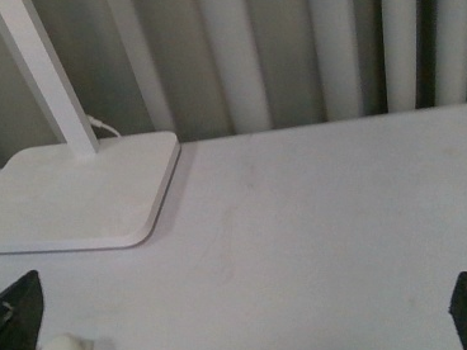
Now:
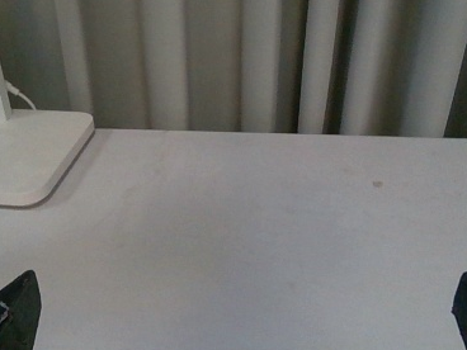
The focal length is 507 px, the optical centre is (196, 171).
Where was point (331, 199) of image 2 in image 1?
[439, 191]
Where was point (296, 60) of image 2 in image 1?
[375, 34]
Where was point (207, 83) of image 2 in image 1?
[284, 74]
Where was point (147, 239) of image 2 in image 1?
[255, 265]
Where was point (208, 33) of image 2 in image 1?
[277, 26]
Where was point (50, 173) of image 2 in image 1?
[148, 208]
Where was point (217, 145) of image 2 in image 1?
[306, 143]
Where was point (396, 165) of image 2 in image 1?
out of view
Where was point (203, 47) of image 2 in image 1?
[274, 41]
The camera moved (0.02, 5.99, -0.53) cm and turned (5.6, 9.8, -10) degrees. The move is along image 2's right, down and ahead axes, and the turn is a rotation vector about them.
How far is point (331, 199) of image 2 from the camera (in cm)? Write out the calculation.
Same point in image 1: (439, 191)
Lens distortion: small
Corrected for the turn = (439, 191) rotated by (-5.6, -9.8, 10) degrees = (331, 271)
Parallax in y = 271 − 199 = 72 px
Pixels from centre = 271 − 171 = 100 px
Depth = (focal length × move down − pixels from centre × move ahead) ÷ parallax = (507 × 5.99 − 100 × (-0.53)) ÷ 72 = (3036.93 − (-53)) ÷ 72 = 3089.93 ÷ 72 = 42.9 cm
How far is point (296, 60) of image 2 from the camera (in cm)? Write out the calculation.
Same point in image 1: (375, 34)
Lens distortion: small
Corrected for the turn = (375, 34) rotated by (-5.6, -9.8, 10) degrees = (295, 114)
Parallax in y = 114 − 60 = 54 px
Pixels from centre = 114 − 171 = -57 px
Depth = (focal length × move down − pixels from centre × move ahead) ÷ parallax = (507 × 5.99 − (-57) × (-0.53)) ÷ 54 = (3036.93 − 30.21) ÷ 54 = 3006.72 ÷ 54 = 55.7 cm
